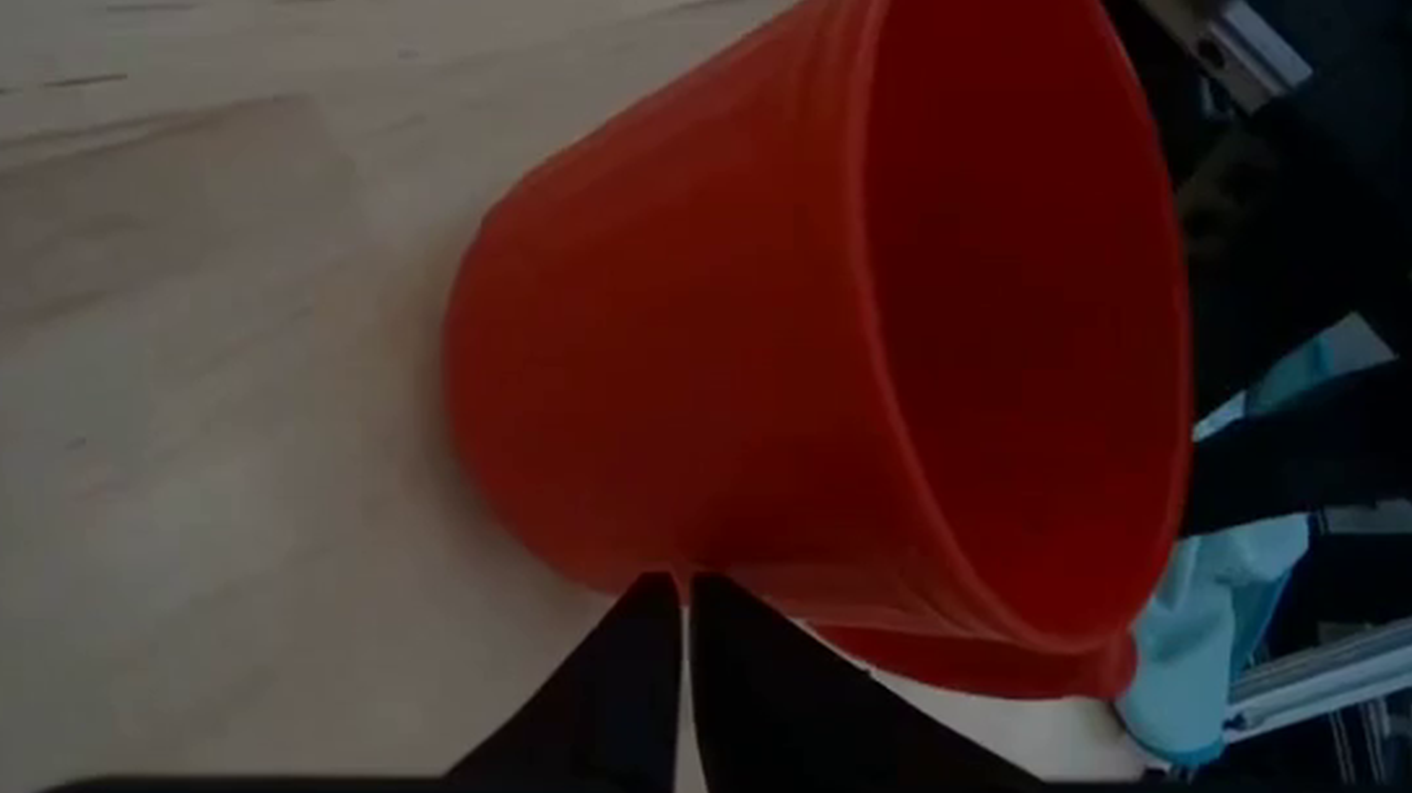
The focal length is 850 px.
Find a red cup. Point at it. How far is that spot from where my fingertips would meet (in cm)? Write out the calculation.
Where the fingertips would meet: pixel (689, 617), depth ≈ 11.0 cm
Red cup: pixel (817, 328), depth ≈ 8.3 cm
Ahead = object depth − fingertip depth = 8.3 − 11.0 = -2.7 cm
Right of the fingertips ≈ 1.0 cm
Down from the fingertips ≈ -3.3 cm
Distance = √(ahead² + right² + down²) = √((-2.7)² + 1.0² + (-3.3)²) = 4.4 cm
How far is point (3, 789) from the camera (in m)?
0.11
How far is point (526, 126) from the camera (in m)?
0.16
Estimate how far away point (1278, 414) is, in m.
0.13
